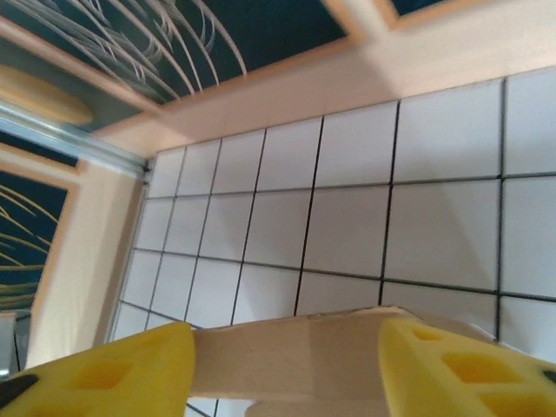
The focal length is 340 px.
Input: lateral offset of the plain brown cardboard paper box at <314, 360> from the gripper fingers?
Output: My estimate is 1.9 centimeters right.
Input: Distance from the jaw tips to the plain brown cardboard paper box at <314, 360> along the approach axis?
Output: Still 7.3 centimeters.
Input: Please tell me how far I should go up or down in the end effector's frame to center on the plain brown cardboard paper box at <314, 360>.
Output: The plain brown cardboard paper box at <314, 360> is 9.6 centimeters down.
